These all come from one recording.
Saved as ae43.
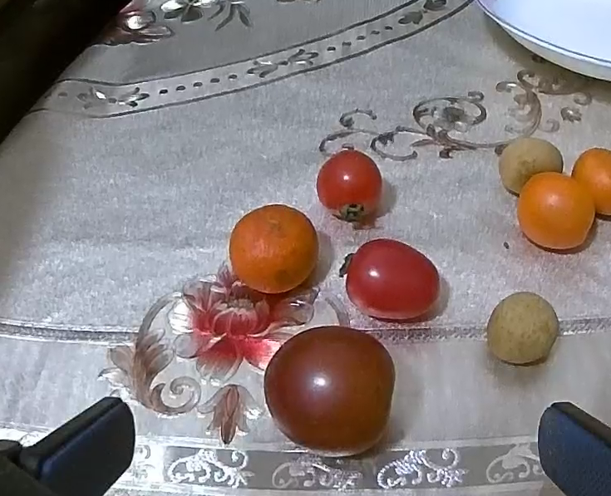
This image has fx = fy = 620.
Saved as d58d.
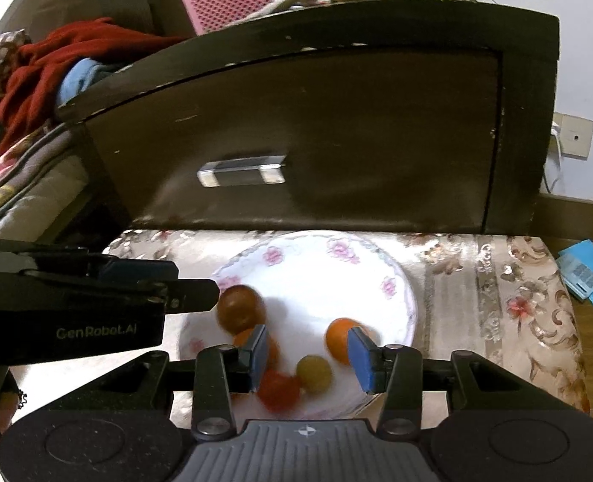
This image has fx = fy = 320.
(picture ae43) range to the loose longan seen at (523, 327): 0.202 meters
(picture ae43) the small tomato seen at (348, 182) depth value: 0.251 meters
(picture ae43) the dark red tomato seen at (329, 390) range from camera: 0.177 meters
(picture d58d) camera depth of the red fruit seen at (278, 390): 0.175 meters
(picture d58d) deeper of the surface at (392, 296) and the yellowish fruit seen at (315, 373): the surface at (392, 296)
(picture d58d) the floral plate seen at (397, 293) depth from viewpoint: 0.214 meters
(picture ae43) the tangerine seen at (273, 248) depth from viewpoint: 0.228 meters
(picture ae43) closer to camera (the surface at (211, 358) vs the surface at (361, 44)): the surface at (211, 358)
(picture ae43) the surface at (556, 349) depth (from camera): 0.213 meters
